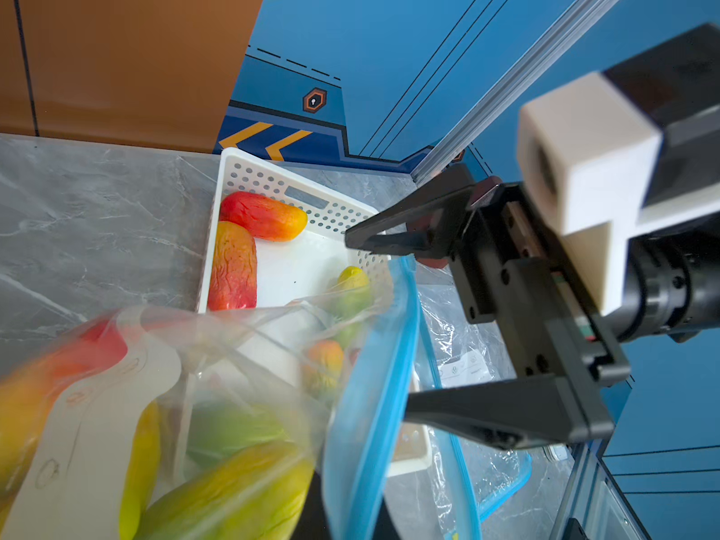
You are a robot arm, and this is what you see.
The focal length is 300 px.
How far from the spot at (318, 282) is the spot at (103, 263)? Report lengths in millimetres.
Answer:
~255 mm.
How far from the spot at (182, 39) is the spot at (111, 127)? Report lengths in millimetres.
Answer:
~144 mm.
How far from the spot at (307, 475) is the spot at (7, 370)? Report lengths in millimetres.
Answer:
~257 mm.
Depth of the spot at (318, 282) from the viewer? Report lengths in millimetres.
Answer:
~455 mm.
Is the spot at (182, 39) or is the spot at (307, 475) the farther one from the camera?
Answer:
The spot at (182, 39).
